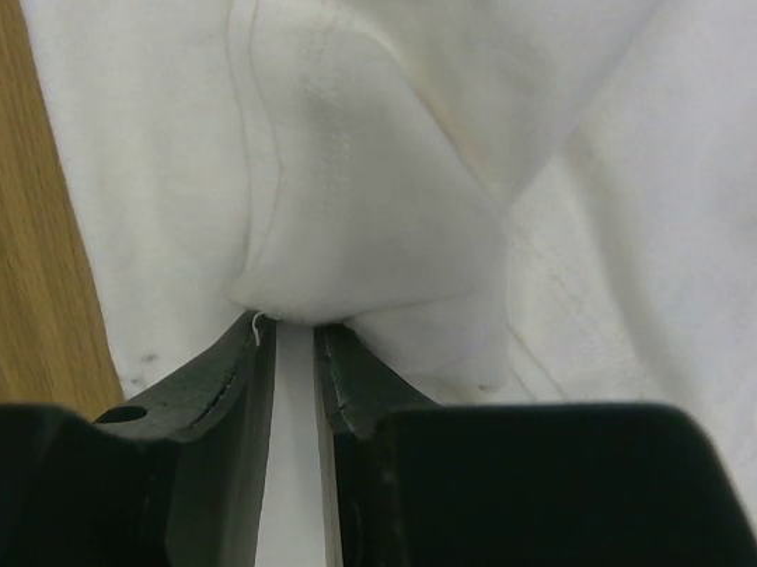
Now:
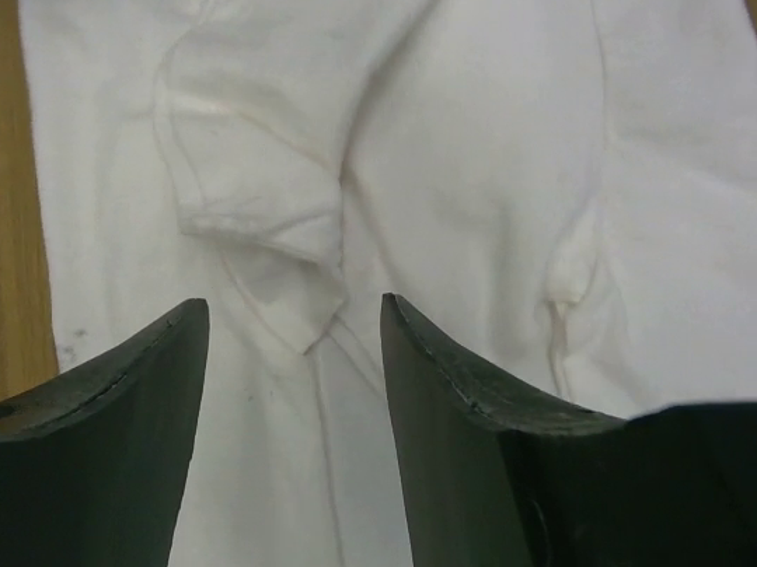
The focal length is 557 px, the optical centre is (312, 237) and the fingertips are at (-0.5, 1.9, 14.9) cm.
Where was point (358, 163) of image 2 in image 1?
[595, 123]
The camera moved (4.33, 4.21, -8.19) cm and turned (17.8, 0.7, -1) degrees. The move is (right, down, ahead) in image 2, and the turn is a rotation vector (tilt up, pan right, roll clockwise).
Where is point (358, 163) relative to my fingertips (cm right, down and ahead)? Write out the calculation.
Same point in image 1: (595, 123)
Lens distortion: small
With the camera's turn undone = (595, 123) rotated by (-17.8, -0.7, 1) degrees = (583, 303)
Shift in x = 583 - 358 = 225 px
Pixels from centre = 583 - 312 = 271 px
Depth = (focal length × move right - pixels from centre × move ahead) / shift = (557 × 4.33 - 271 × (-8.19)) / 225 = (2411.81 - (-2219.49)) / 225 = 4631.3 / 225 = 20.6 cm
Right of the camera = (x - centre x) × depth / focal length = (358 - 312) × 20.6 / 557 = 1.7 cm
Down from the camera = (y - centre y) × depth / focal length = (163 - 237) × 20.6 / 557 = -2.7 cm
Offset = (right, down, depth) - fingertips = (1.7, -2.7, 20.6) - (-0.5, 1.9, 14.9) = (2.2, -4.6, 5.7) cm
Between the fingers? no
